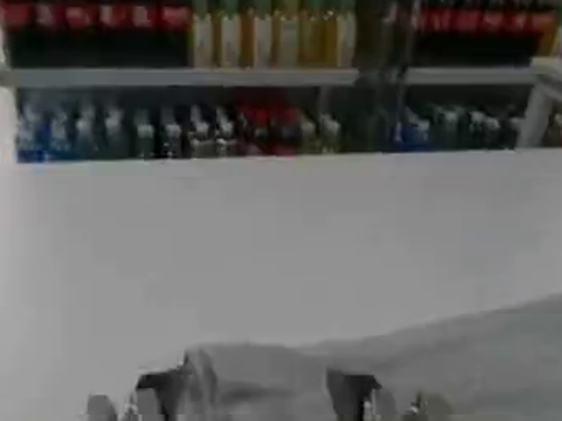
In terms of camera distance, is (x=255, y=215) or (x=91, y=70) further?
(x=91, y=70)

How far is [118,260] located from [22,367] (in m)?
0.137

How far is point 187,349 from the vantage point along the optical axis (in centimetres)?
35.0

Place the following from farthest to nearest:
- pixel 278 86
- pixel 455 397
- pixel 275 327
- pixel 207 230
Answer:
pixel 278 86 > pixel 207 230 > pixel 275 327 > pixel 455 397

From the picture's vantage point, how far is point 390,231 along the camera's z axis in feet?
1.758

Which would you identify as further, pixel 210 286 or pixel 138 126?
pixel 138 126

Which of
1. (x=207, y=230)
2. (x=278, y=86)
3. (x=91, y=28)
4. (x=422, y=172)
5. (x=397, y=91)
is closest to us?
(x=207, y=230)

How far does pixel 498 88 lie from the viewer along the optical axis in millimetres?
1792

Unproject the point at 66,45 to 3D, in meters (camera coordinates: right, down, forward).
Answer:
(-0.499, -0.384, 1.251)

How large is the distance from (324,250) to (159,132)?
1060 millimetres

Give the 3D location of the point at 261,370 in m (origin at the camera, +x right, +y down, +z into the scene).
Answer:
(-0.012, 0.100, 0.333)

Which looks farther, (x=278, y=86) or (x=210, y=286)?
(x=278, y=86)

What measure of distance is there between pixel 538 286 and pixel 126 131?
3.746ft

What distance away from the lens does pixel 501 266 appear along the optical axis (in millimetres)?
496

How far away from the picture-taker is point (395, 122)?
56.22 inches

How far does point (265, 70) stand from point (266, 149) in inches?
8.08

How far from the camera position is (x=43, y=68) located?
48.31 inches

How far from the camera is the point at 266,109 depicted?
1.507 metres

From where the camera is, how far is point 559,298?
0.459 meters

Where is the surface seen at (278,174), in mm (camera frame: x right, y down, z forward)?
(-4, -41, 635)

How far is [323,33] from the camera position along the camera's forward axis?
1.401m

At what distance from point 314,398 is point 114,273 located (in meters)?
0.199
